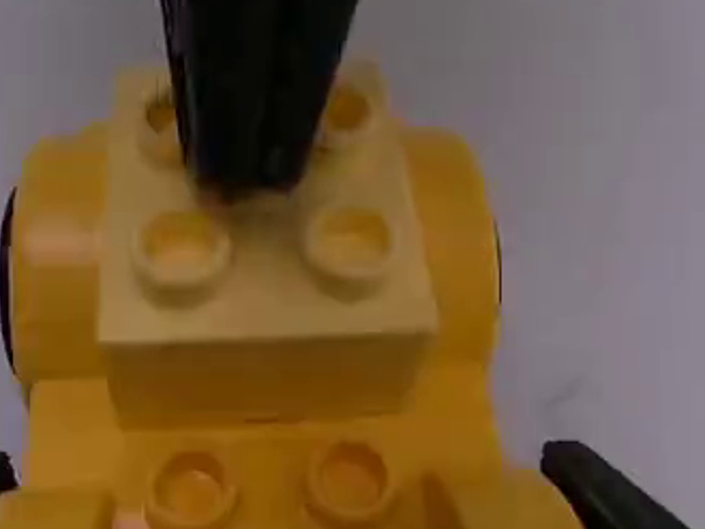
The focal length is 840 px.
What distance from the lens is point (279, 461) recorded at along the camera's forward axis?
86 mm

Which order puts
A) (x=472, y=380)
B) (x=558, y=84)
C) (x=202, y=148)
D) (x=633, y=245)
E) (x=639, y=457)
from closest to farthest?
(x=202, y=148)
(x=472, y=380)
(x=639, y=457)
(x=633, y=245)
(x=558, y=84)

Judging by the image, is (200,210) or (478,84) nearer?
(200,210)

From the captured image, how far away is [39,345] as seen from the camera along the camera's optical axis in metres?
0.09

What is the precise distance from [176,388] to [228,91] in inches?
1.16

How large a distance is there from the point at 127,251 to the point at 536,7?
0.13 m

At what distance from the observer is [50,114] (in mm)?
144

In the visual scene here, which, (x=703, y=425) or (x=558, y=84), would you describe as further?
(x=558, y=84)

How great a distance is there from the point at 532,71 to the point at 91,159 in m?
0.10

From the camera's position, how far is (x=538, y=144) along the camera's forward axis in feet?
0.50

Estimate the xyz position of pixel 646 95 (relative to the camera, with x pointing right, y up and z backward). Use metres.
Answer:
(0.056, 0.033, -0.164)

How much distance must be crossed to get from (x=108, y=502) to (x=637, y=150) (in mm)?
114

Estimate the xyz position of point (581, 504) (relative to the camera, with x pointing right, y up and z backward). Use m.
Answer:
(0.022, -0.023, -0.086)

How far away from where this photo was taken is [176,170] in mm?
83

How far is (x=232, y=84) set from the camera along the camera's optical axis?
0.231 ft

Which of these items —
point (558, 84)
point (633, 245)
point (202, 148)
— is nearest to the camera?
point (202, 148)

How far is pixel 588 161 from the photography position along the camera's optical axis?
15.2cm

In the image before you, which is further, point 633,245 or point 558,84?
point 558,84

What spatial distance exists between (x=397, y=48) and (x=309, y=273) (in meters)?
0.10

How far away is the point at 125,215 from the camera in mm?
80

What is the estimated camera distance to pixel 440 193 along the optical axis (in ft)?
0.31

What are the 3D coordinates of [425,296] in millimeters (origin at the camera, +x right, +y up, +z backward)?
(7, -3, -81)
